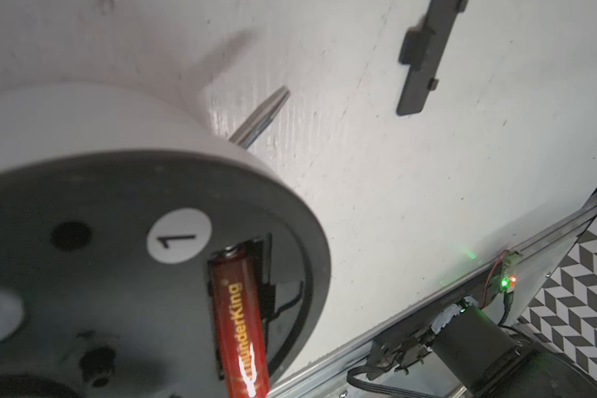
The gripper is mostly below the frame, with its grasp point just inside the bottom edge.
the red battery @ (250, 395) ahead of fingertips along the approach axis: 0.3 inches.
